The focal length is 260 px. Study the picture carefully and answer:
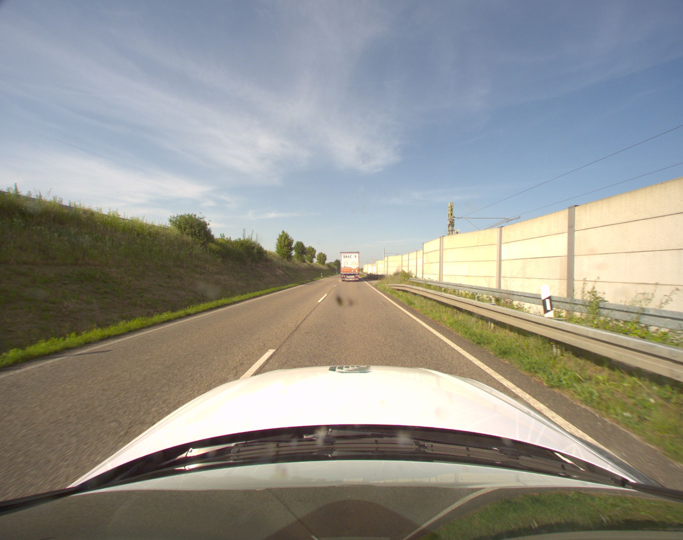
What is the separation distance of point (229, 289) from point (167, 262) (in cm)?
397

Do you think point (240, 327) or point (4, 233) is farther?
point (4, 233)

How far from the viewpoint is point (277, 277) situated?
104 feet

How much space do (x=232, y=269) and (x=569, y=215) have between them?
23.3 m

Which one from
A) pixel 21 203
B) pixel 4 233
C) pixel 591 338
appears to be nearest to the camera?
pixel 591 338

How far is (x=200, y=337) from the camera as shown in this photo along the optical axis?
5897 mm

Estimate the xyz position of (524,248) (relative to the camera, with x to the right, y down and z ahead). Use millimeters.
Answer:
(9445, -1029, 13567)

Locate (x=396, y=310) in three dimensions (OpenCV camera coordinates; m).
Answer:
(1.92, 1.58, 9.70)

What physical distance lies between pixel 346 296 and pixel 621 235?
1171 centimetres

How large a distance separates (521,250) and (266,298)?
14.1 m

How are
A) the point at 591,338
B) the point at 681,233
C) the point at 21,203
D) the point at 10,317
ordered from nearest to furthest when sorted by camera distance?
the point at 591,338 < the point at 10,317 < the point at 681,233 < the point at 21,203

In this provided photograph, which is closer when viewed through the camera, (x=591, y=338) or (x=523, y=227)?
(x=591, y=338)

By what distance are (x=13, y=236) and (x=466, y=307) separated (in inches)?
621

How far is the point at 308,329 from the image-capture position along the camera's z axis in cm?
674

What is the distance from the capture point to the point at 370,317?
8.38 m

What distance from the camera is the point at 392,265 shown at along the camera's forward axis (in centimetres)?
4857

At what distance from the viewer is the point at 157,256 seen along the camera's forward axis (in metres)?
15.7

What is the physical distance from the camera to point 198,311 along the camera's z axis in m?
9.31

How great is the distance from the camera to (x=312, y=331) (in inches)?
256

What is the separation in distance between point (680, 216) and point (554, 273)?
4.66m

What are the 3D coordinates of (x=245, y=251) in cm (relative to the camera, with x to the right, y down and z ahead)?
(-1122, -185, 2862)

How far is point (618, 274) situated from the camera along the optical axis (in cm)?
878

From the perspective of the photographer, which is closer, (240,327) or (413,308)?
(240,327)
